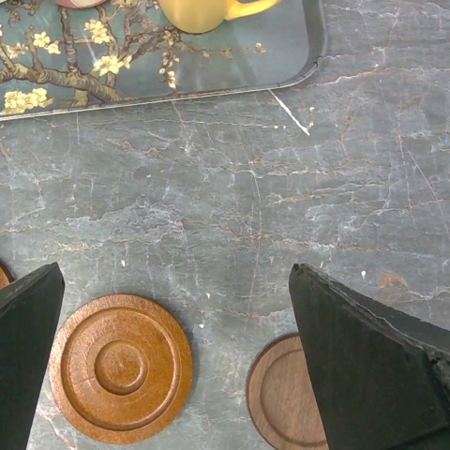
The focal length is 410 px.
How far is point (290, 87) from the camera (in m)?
0.345
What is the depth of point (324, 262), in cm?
32.0
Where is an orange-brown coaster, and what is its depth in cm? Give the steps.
Position in the image: (121, 353)
Endpoints: (50, 381), (192, 357)
Apparent span = √((192 − 50)² + (381 − 357)²) = 144 px
True span ≈ 10.9 cm
Distance = focal length × true span / apparent span = 410 × 10.9 / 144 = 31.0 cm
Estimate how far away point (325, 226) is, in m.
0.325
